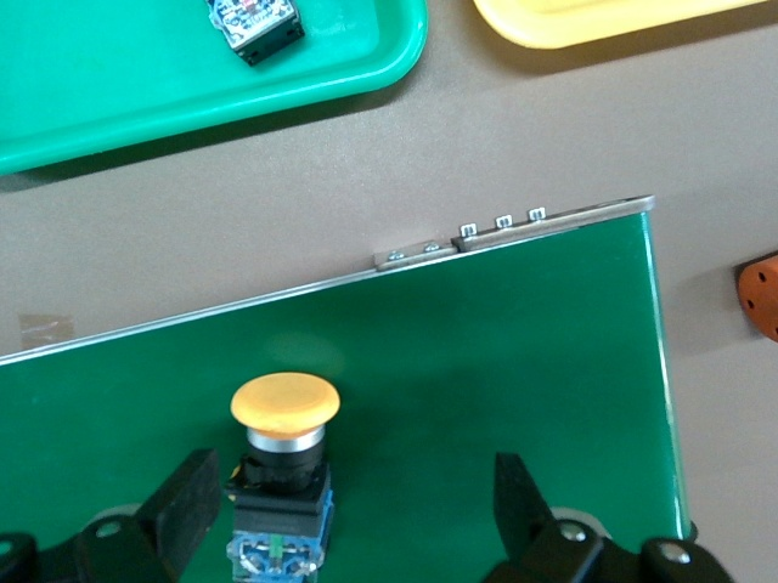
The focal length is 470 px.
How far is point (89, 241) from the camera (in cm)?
25.1
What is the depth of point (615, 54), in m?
0.237
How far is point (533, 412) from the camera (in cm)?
19.7
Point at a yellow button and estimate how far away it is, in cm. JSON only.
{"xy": [282, 406], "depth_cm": 17.3}
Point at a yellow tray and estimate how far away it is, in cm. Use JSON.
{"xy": [530, 23], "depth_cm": 20.8}
